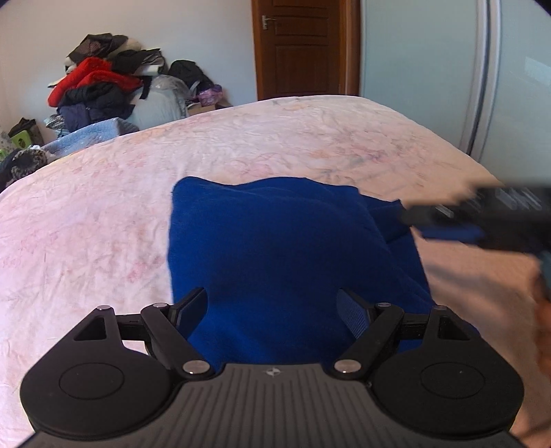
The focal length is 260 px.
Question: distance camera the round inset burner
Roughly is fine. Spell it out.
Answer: No round inset burner visible.

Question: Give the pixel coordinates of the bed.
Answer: x=86, y=241

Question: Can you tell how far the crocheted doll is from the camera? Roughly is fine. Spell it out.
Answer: No crocheted doll in view.

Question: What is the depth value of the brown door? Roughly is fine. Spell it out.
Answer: Seventy-six inches.

